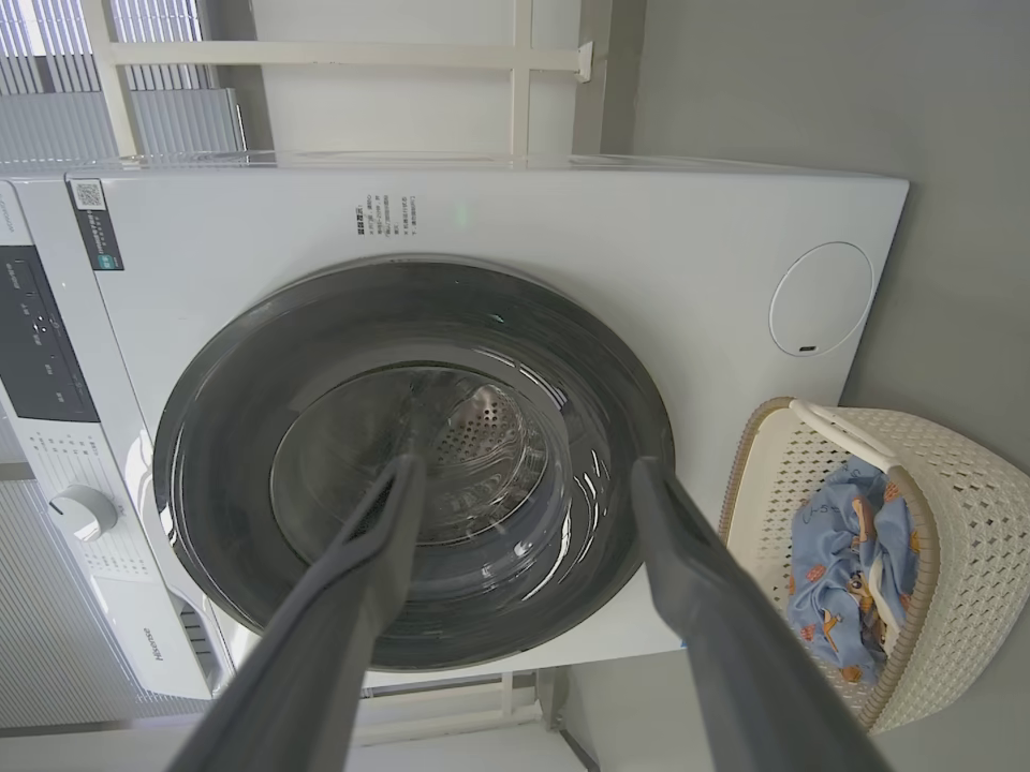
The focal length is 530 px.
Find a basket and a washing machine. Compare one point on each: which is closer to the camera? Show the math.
Basket: pixel (977, 505), depth ≈ 33.5 cm
Washing machine: pixel (262, 320), depth ≈ 37.8 cm
Comparison: 33.5 < 37.8
Answer: basket
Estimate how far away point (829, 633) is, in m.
0.444
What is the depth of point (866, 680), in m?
0.457
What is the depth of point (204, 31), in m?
0.996
